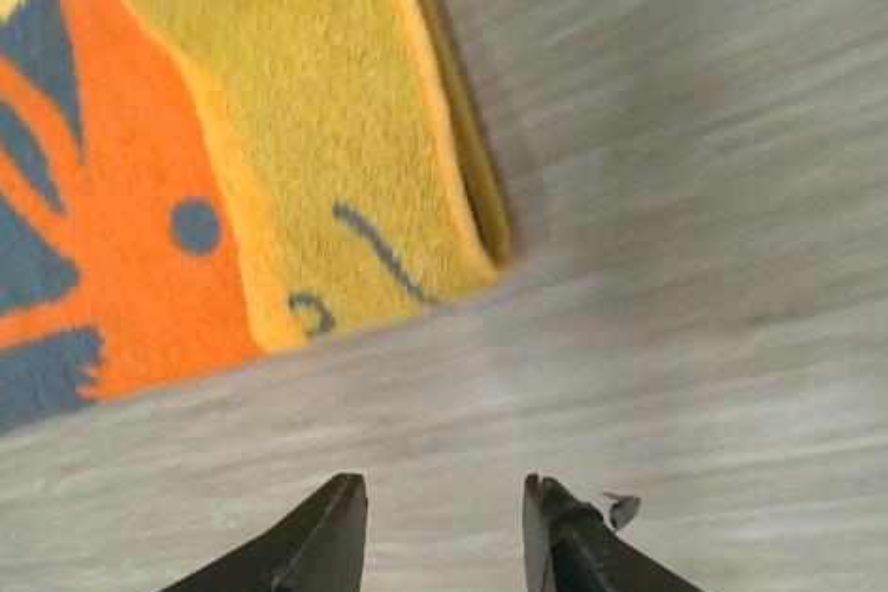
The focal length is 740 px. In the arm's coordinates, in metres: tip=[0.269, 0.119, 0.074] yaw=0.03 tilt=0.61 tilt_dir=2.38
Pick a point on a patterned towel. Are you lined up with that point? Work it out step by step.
Patterned towel: pixel (164, 166)
Spot straight below the gripper: (546, 382)
Error right in the image ≈ -0.119 m
Error up in the image ≈ 0.050 m
Image right, in the arm's axes = (cos(yaw), sin(yaw)) = (cos(0.03), sin(0.03)) = (1.000, 0.030)
Image up, in the arm's axes = (-sin(yaw), cos(yaw)) = (-0.030, 1.000)
Move = error right × image right + error up × image up = -0.119 × (1.000, 0.030) + 0.050 × (-0.030, 1.000) = (-0.120, 0.046) m
New position = tip + move = (0.269, 0.119) + (-0.120, 0.046) = (0.149, 0.165) m
Length of the move = √((-0.120)² + 0.046²) = 0.129 m
Lined up (within 0.02 m)? 0.129 ≥ 0.02, so no
